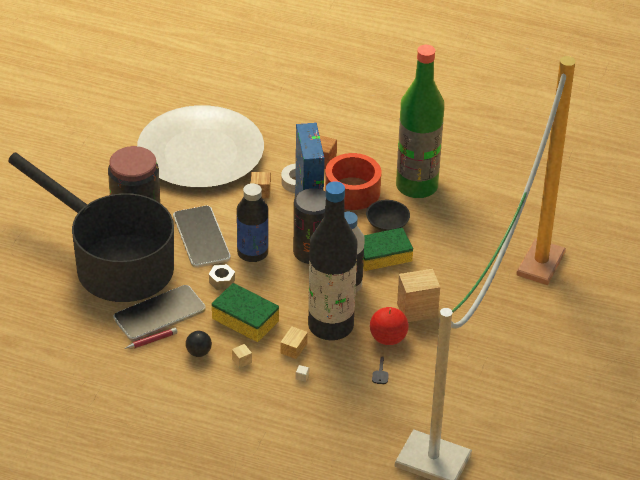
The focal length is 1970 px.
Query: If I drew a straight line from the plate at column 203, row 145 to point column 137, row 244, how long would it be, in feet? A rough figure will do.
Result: 1
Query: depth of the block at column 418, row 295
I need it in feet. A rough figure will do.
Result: 11
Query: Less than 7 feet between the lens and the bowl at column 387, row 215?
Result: no
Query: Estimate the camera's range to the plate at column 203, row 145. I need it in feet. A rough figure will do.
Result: 12
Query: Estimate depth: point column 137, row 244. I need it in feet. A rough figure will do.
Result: 11
